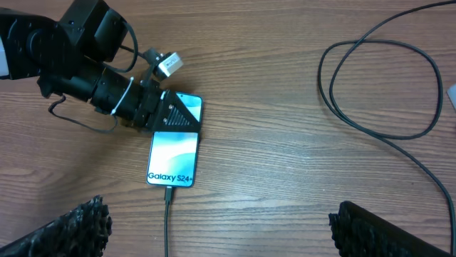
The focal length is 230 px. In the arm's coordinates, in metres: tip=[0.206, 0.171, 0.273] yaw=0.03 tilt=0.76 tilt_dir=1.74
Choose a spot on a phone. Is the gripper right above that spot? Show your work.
Phone: at (172, 167)
Going straight down, the gripper lands at: (250, 208)
Gap right in the picture ≈ -0.126 m
Gap up in the picture ≈ 0.062 m
Picture right, in the arm's axes = (cos(yaw), sin(yaw)) = (cos(0.03), sin(0.03)) = (1.000, 0.030)
Picture up, in the arm's axes = (-sin(yaw), cos(yaw)) = (-0.030, 1.000)
Move = gap right × picture right + gap up × picture up = -0.126 × (1.000, 0.030) + 0.062 × (-0.030, 1.000) = (-0.128, 0.058) m
New position = tip + move = (0.206, 0.171) + (-0.128, 0.058) = (0.078, 0.229) m
Length of the move = √((-0.128)² + 0.058²) = 0.141 m
Lined up (within 0.02 m)? 0.141 ≥ 0.02, so no
